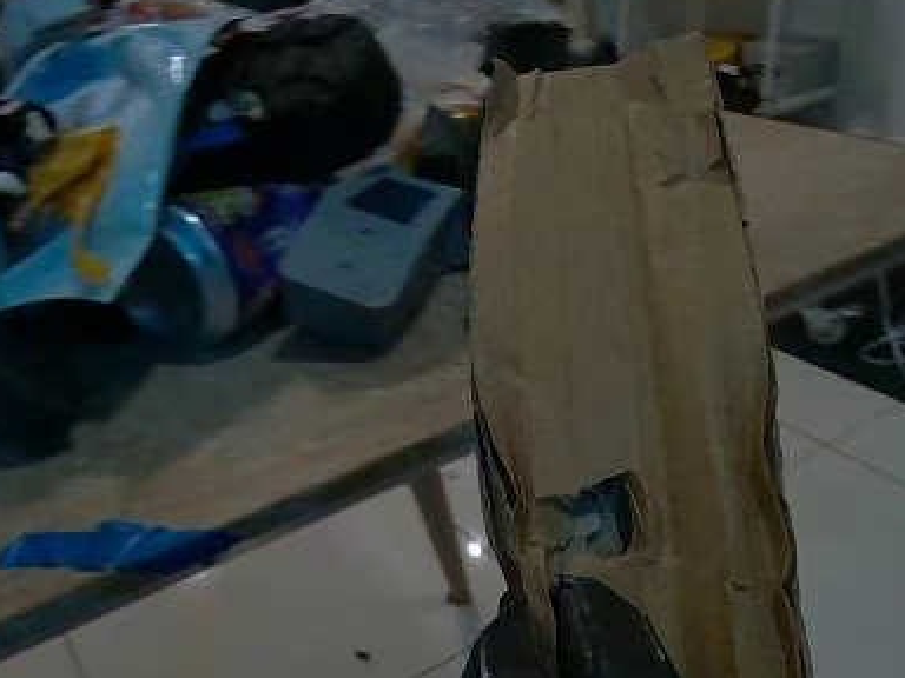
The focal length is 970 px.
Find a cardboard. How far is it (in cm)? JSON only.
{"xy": [623, 359], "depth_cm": 13.6}
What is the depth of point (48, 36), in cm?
44.4
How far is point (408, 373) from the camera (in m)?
0.349
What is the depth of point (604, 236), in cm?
14.6
